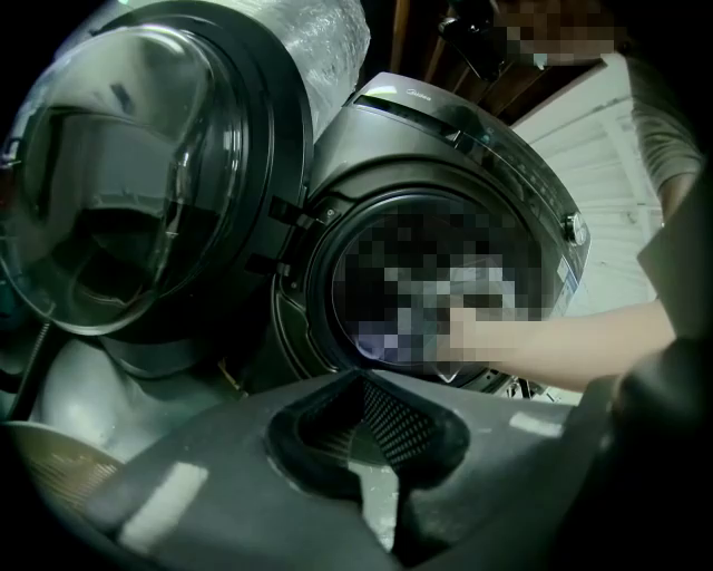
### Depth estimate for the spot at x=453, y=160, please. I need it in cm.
about 19.0 cm

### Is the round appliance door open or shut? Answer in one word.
Open

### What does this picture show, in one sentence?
A wide-angle view shows a person's arm reaching into a dark front-loading washing machine with its round glass door swung open, with part of a gripper along the bottom edge.

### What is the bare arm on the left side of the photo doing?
The bare arm is on the right side of the photo, not the left, and it is reaching toward the round opening of the appliance.

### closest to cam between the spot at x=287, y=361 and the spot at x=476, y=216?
the spot at x=476, y=216

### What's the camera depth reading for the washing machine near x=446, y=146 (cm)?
about 18.8 cm

